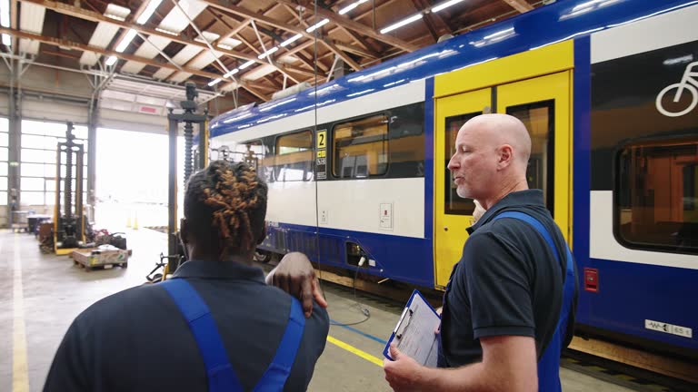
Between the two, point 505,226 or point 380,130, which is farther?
point 380,130

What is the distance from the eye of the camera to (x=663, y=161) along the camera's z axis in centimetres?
289

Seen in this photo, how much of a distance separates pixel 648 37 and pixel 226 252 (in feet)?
11.2

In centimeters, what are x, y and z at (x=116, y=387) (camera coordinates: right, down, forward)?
(-50, 42, 86)

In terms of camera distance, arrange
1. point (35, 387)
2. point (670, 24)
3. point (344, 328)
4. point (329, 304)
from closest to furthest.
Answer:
point (670, 24) → point (35, 387) → point (344, 328) → point (329, 304)

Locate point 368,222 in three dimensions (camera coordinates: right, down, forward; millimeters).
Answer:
(250, 343, 5090)

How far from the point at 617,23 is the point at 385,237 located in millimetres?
3029

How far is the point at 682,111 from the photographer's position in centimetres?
275

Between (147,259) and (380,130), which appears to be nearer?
(380,130)

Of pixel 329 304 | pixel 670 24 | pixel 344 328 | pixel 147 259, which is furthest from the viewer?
pixel 147 259

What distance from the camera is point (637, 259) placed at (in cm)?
293

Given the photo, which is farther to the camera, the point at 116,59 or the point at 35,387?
the point at 116,59

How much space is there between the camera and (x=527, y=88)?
3559 millimetres

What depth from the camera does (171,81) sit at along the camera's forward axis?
16.6 m

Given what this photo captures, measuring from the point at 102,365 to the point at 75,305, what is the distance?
6038 millimetres

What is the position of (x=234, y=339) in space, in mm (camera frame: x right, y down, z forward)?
(-270, 338, 934)

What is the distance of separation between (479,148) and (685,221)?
2.41 m

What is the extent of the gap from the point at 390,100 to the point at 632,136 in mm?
2575

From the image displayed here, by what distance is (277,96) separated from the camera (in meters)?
7.10

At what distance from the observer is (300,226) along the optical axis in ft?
20.8

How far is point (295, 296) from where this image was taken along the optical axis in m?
1.21

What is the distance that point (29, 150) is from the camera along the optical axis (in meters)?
16.3

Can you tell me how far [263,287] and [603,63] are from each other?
10.9 feet
